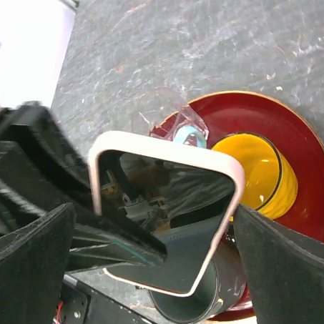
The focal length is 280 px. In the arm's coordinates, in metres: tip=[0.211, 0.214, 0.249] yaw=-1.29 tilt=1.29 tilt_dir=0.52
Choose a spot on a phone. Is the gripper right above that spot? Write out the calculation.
Phone: at (166, 207)
Going straight down, the gripper lands at: (168, 214)
Gap right in the picture ≈ -0.001 m
Gap up in the picture ≈ 0.003 m
Picture right, in the arm's axes = (cos(yaw), sin(yaw)) = (cos(-1.29), sin(-1.29)) = (0.277, -0.961)
Picture up, in the arm's axes = (-sin(yaw), cos(yaw)) = (0.961, 0.277)
Move = gap right × picture right + gap up × picture up = -0.001 × (0.277, -0.961) + 0.003 × (0.961, 0.277) = (0.003, 0.002) m
New position = tip + move = (0.211, 0.214) + (0.003, 0.002) = (0.214, 0.216) m
Length of the move = √(0.003² + 0.002²) = 0.004 m
Lined up (within 0.02 m)? 0.004 < 0.02, so yes
